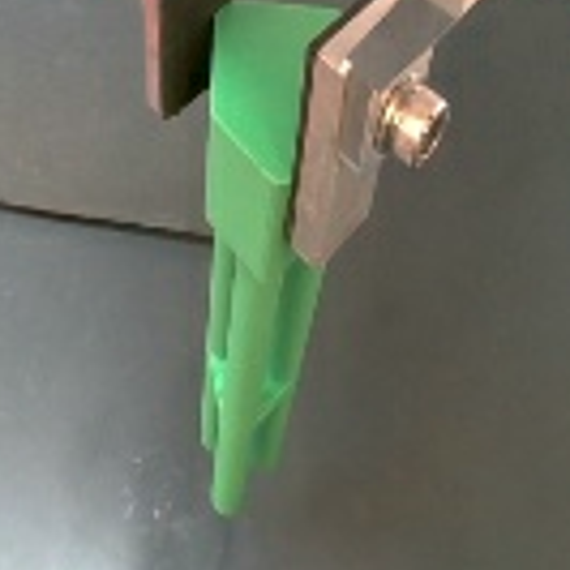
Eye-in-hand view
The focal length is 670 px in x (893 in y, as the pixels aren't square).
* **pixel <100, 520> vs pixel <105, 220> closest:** pixel <100, 520>
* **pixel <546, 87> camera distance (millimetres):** 318
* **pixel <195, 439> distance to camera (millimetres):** 361
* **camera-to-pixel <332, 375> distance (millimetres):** 331
